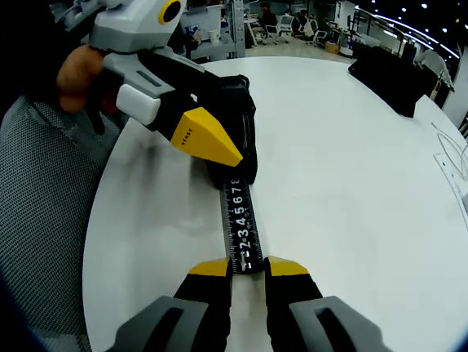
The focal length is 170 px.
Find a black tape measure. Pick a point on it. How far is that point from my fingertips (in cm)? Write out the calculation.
Where the fingertips would meet: pixel (248, 255), depth ≈ 12.5 cm
Black tape measure: pixel (240, 231), depth ≈ 12.3 cm
Forward = object depth - fingertip depth = 12.3 - 12.5 = -0.2 cm
Right of the fingertips ≈ -0.6 cm
Down from the fingertips ≈ -2.2 cm
Straight-line distance = √(forward² + right² + down²) = √((-0.2)² + (-0.6)² + (-2.2)²) = 2.3 cm
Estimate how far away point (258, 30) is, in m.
3.153
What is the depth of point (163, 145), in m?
0.211
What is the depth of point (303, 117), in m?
0.230
